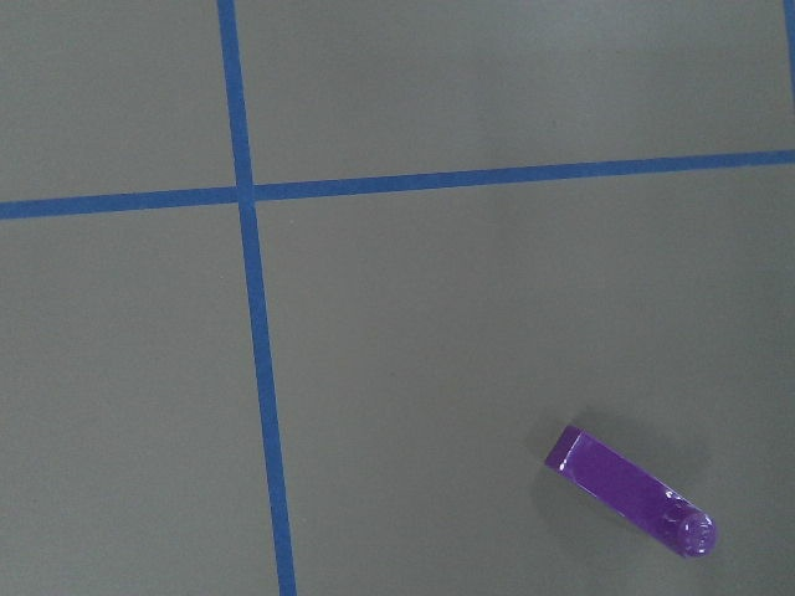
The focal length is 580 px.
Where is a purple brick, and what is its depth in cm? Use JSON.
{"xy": [631, 493], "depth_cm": 36.3}
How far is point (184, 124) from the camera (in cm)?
34.4
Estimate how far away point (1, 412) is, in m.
0.32
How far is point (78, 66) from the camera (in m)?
0.33
